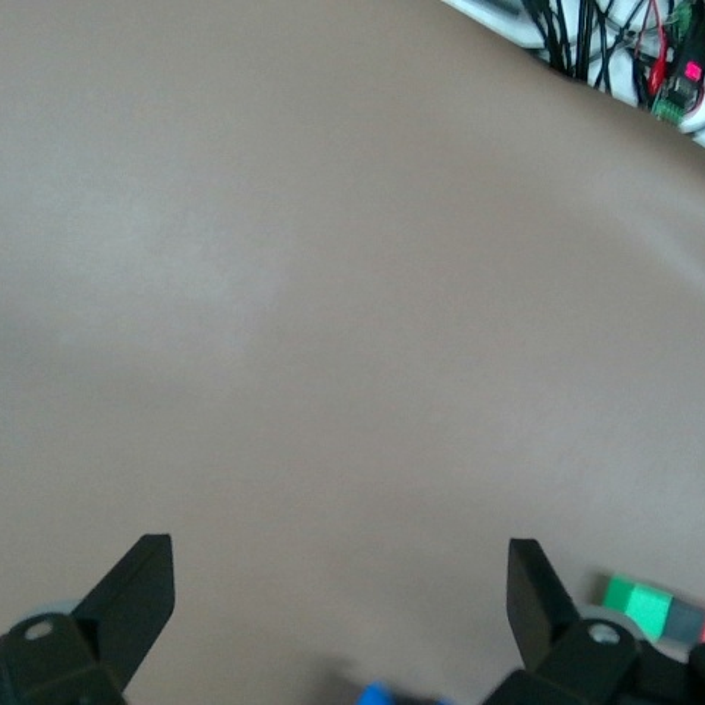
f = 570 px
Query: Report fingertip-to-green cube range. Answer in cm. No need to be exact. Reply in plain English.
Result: Straight-line range from the fingertips to the green cube: 43 cm.
